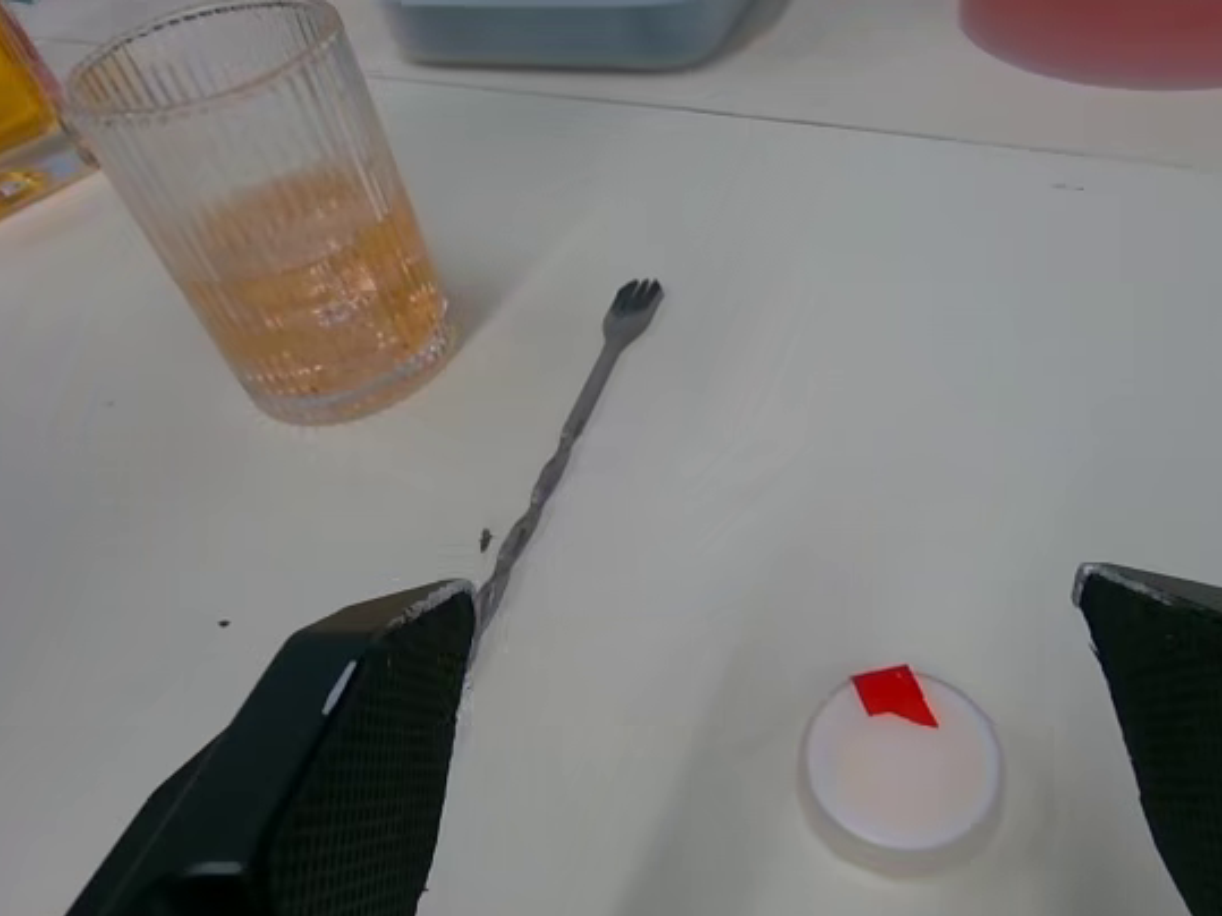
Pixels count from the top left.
**teleop here, will the liquid near [311, 284] fit between the pads at 1 inch open? Reply YES or NO.**
NO

**Camera distance of the liquid near [311, 284]? A rough figure will do.**
9 inches

